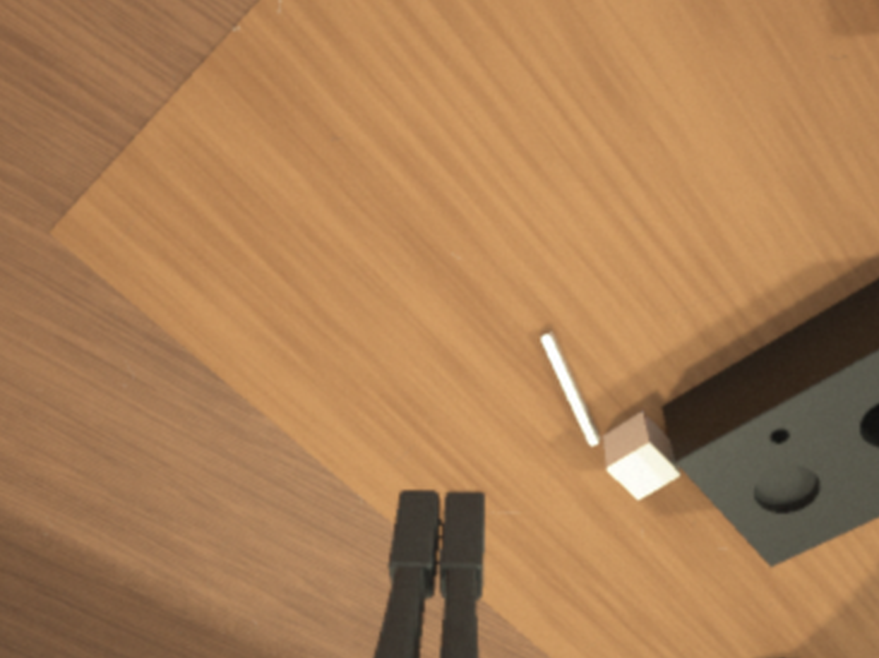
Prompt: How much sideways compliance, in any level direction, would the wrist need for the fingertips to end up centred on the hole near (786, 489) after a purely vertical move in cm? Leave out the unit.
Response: 20.1

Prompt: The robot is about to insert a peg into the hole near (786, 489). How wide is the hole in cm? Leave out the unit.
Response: 3.2

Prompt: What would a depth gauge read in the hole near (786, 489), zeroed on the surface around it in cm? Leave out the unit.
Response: 0.6

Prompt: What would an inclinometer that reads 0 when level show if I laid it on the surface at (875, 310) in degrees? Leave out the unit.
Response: 90

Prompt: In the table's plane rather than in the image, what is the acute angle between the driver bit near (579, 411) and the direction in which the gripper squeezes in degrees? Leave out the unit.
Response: 66

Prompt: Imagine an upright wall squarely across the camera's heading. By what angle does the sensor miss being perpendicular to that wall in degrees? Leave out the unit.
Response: 31

